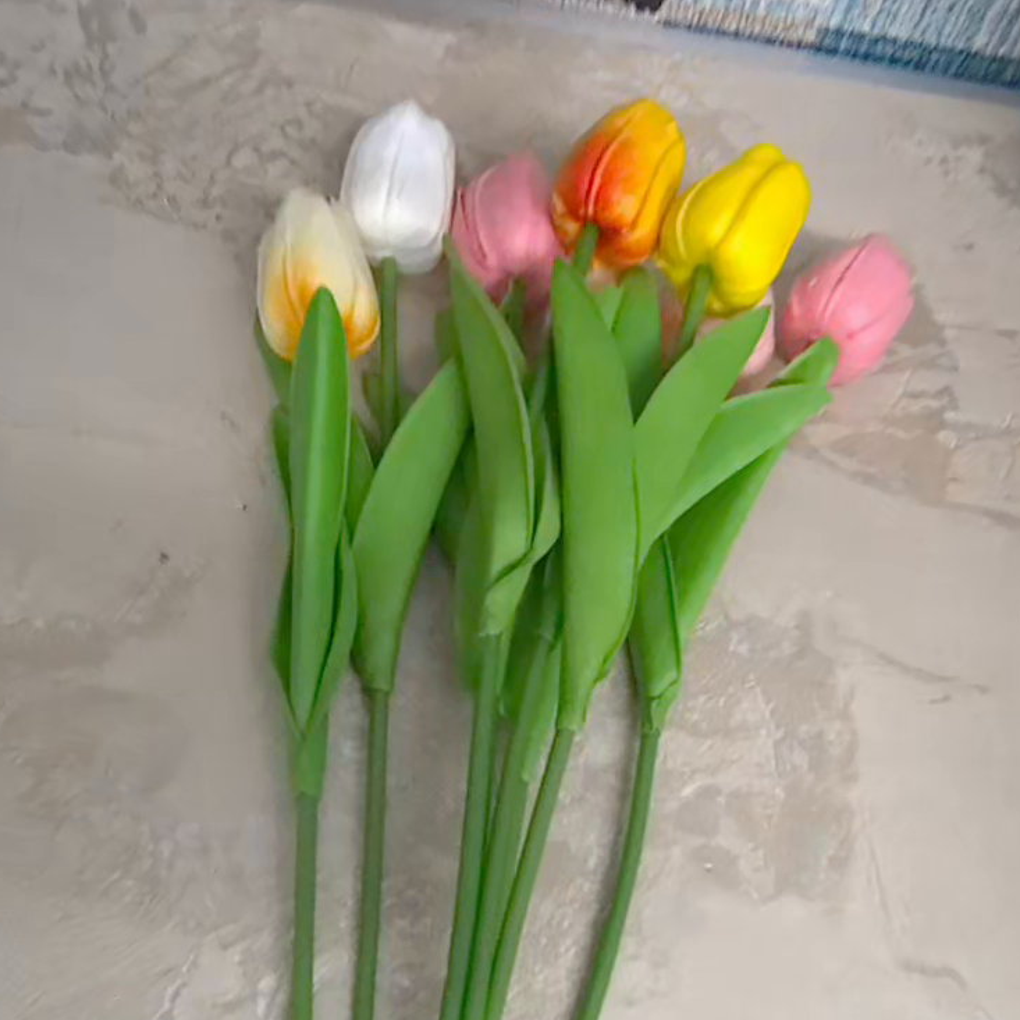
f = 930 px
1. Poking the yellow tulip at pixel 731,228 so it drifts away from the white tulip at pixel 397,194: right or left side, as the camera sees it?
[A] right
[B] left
[B] left
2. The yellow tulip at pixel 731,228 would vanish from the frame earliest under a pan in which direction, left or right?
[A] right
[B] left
[B] left
